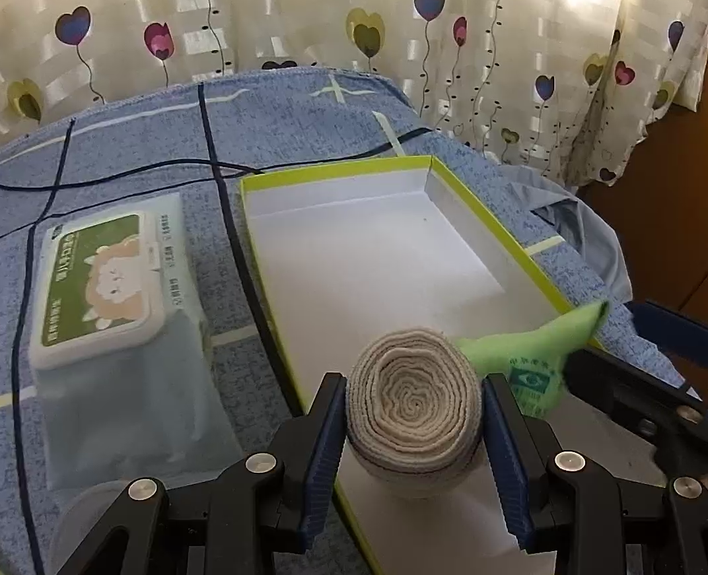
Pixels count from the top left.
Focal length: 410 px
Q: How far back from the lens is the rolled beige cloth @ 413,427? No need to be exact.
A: 10 cm
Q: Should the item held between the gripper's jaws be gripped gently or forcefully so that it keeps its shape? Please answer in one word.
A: Gently
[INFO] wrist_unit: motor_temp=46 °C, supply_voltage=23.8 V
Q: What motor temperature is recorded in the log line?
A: The motor temperature is 46 °C.
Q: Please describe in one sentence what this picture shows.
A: A black gripper holds a rolled beige fabric item over an open white box with a yellow-green rim and a green packet inside, on a blue patterned cover beside a pack with a cartoon animal label and in front of a curtain decorated with heart-shaped balloons.
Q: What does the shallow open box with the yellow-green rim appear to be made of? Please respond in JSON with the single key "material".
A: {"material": "cardboard"}
